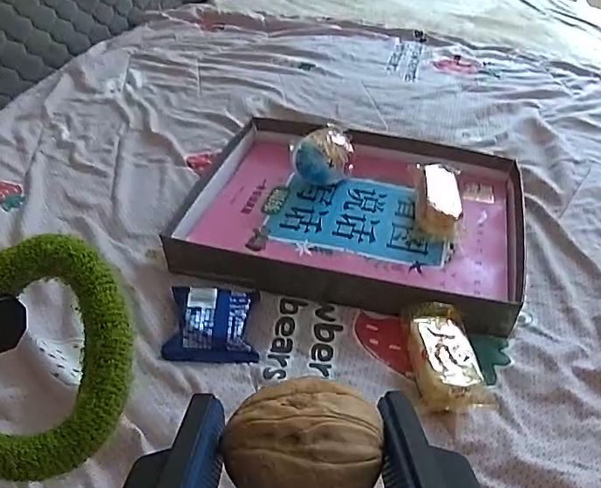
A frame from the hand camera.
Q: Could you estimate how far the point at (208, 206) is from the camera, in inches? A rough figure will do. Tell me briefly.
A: The point at (208, 206) appears at a camera distance of 21 inches.
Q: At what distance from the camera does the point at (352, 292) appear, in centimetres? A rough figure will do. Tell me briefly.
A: The depth of the point at (352, 292) is 42 centimetres.
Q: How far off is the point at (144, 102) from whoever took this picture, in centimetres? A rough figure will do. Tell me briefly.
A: The distance from the camera to the point at (144, 102) is 71 centimetres.
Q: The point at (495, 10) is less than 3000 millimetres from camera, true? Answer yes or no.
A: yes
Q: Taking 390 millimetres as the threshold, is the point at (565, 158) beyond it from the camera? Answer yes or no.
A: yes
